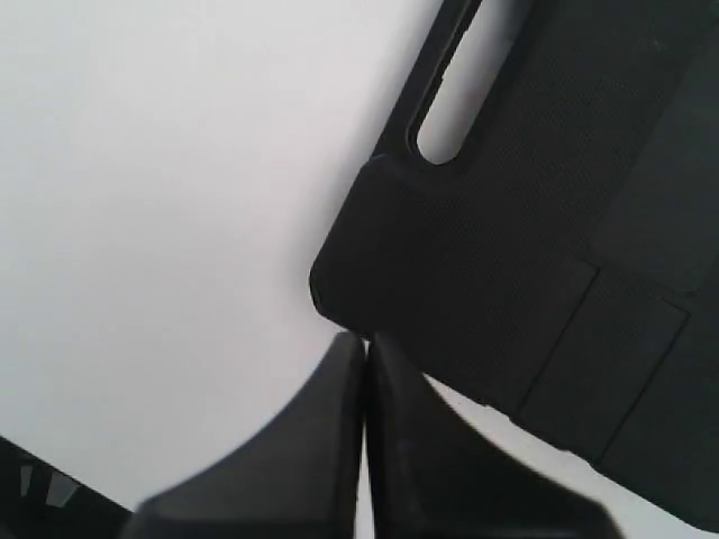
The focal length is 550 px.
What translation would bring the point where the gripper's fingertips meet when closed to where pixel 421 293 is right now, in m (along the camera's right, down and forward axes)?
(0.028, -0.012, 0.134)

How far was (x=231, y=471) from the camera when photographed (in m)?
0.07

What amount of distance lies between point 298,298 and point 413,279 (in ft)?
0.36

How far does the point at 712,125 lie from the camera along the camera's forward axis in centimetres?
22.4

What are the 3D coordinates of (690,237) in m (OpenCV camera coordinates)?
(0.137, -0.004, 0.230)

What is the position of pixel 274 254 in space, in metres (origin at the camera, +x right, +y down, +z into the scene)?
(-0.052, 0.005, 0.344)

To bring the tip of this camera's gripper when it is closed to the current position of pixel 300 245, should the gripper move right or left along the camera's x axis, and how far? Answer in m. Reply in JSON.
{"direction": "left", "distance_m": 0.037}

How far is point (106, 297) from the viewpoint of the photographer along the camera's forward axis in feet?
1.23

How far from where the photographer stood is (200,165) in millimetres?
350

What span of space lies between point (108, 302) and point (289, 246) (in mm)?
135

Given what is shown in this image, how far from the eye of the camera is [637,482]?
240mm

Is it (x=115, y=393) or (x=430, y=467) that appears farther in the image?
(x=115, y=393)

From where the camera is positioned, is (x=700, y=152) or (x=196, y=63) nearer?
(x=700, y=152)

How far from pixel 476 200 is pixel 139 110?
23.2 cm

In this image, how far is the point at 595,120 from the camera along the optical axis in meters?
0.23

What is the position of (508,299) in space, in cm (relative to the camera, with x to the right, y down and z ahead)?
(6.6, 2.3, 24.5)

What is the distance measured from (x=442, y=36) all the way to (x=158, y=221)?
21.1cm

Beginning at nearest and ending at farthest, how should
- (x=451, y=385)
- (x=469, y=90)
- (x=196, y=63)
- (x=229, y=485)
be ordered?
(x=229, y=485), (x=451, y=385), (x=469, y=90), (x=196, y=63)

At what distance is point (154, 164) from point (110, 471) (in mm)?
213

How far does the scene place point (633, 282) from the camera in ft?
0.77

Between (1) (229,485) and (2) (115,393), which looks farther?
(2) (115,393)

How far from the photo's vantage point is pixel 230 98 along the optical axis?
0.34 metres

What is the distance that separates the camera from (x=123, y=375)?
37.6cm

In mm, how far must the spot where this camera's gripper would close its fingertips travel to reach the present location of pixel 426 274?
138

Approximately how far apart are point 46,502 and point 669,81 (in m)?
0.48

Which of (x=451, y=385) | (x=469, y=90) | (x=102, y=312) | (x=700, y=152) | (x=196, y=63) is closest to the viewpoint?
(x=700, y=152)

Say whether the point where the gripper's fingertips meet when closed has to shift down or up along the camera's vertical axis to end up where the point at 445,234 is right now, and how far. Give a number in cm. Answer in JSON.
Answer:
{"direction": "up", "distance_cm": 3.9}
